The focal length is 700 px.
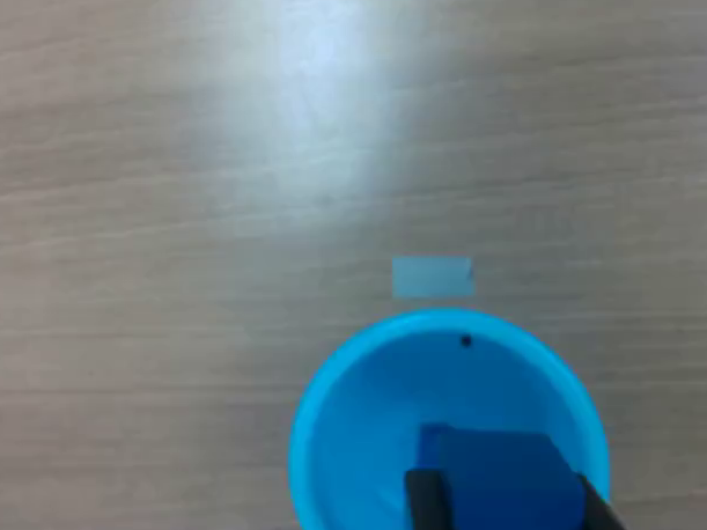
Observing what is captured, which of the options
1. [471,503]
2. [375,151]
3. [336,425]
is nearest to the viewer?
[471,503]

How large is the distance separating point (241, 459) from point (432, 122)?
16.6cm

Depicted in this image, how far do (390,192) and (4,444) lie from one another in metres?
0.205

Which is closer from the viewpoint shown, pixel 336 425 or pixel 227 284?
pixel 336 425

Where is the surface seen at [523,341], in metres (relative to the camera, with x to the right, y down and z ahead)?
(0.053, 0.024, 0.220)

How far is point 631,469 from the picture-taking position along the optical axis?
0.290 meters

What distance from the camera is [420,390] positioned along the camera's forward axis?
29.1cm

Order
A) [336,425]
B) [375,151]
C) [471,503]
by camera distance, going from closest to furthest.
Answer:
[471,503] < [336,425] < [375,151]

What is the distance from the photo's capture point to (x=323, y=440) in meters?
0.252

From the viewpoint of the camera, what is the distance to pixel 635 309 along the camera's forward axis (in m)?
0.289

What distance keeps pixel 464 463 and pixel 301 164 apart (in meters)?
0.181

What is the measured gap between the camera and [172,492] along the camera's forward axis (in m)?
0.310

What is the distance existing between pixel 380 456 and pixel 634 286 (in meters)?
0.125

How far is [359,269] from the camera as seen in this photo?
0.300 m

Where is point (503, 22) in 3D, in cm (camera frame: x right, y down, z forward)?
(6.1, -9.9, 29.2)

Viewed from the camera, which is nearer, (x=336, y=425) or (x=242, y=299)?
(x=336, y=425)

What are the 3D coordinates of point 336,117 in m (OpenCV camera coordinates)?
(-0.007, -0.063, 0.300)

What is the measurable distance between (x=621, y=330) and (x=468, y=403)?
6.9 cm

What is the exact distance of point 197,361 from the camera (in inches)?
12.14

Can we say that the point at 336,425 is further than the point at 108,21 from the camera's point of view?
No

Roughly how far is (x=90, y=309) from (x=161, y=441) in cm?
6.6

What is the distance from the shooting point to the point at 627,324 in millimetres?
289

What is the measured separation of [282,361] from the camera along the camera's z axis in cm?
30.5
